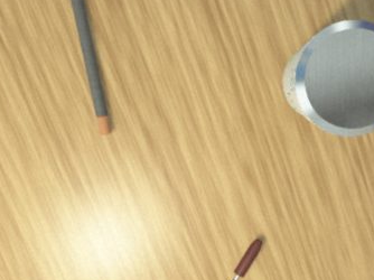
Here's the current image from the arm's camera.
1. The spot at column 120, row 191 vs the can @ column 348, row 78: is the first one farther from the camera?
yes
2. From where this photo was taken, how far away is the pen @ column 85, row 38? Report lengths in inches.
14.7 inches
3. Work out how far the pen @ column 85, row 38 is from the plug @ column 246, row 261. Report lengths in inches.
7.8 inches
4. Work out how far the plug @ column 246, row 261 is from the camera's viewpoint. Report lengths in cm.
37.3 centimetres
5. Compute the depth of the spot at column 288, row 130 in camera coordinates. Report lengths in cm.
36.7 centimetres
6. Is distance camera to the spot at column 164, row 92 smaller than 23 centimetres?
no
